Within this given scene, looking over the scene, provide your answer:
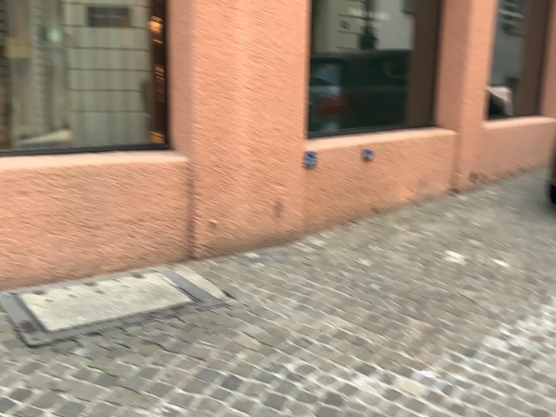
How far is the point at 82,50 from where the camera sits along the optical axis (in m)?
3.79

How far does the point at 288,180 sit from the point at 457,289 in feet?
4.28

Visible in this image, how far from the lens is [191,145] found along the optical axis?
3.89 metres

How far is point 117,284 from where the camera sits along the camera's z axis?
3486mm

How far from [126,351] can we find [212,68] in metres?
1.79

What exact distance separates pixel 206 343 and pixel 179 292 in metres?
0.60

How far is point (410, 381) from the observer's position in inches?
107

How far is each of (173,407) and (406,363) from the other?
1109 mm

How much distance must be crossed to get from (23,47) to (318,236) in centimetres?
229

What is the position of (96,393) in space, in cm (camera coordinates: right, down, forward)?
(-68, 69, 239)

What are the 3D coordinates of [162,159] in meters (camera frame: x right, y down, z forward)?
(-0.69, -0.29, 3.74)

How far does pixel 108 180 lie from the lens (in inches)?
140

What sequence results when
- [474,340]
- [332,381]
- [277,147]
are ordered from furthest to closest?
[277,147] → [474,340] → [332,381]

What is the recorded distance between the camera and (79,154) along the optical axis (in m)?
3.82

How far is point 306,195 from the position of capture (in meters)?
4.41

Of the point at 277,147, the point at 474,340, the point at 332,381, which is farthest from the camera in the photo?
the point at 277,147

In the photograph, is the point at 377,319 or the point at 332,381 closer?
the point at 332,381

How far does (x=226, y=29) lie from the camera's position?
12.2 ft

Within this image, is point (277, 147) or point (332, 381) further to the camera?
point (277, 147)

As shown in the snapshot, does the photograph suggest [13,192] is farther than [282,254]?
No

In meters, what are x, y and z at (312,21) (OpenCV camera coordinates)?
(0.26, -1.41, 4.68)

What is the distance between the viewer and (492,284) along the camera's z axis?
3935 mm

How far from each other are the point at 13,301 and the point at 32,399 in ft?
3.20
